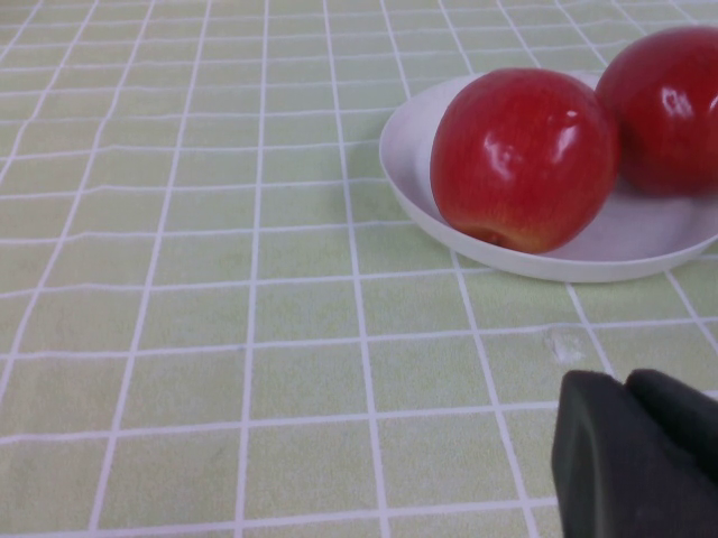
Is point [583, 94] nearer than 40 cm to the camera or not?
yes
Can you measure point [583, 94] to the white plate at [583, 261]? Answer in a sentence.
As the crow flies, point [583, 94] to the white plate at [583, 261] is 7.1 cm.
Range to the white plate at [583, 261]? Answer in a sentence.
The camera is separated from the white plate at [583, 261] by 29.4 cm.
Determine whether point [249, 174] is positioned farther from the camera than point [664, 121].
yes
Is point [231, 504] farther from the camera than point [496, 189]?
no
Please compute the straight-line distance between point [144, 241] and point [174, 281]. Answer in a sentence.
Between point [144, 241] and point [174, 281], the distance is 3.7 cm.
